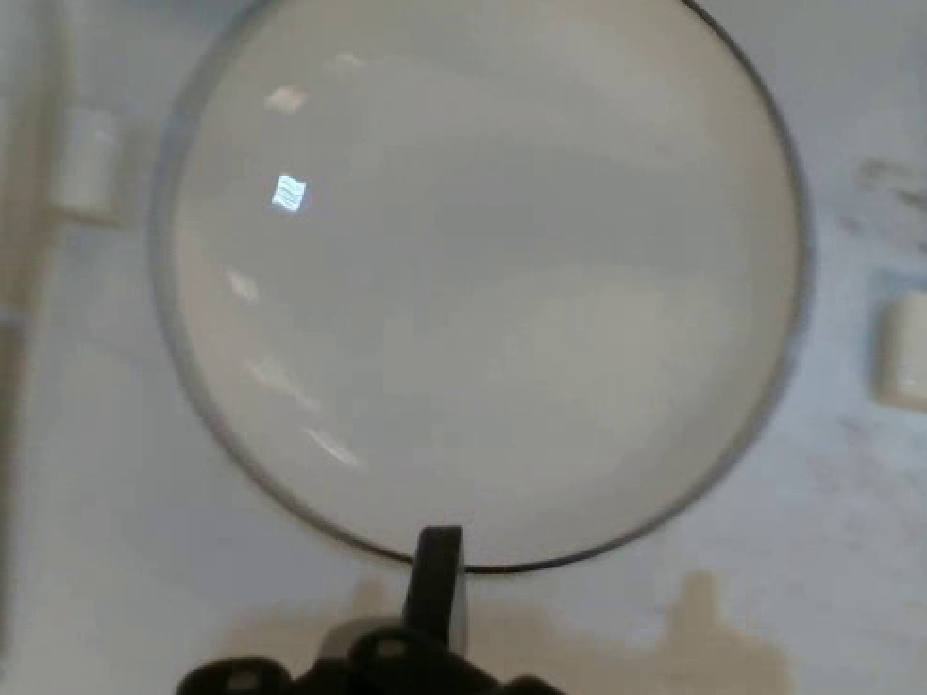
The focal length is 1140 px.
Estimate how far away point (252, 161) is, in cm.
33.8
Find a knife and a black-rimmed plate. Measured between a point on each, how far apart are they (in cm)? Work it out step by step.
Knife: at (4, 337), depth ≈ 35.7 cm
Black-rimmed plate: at (474, 246), depth ≈ 34.7 cm
Difference in the image plane ≈ 14.9 cm
Depth difference = 35.7 - 34.7 = 1.0 cm
Straight-line distance = √(difference in the image plane² + depth difference²) = √(14.9² + 1.0²) = 14.9 cm
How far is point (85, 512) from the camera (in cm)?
35.0
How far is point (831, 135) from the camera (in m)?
0.348
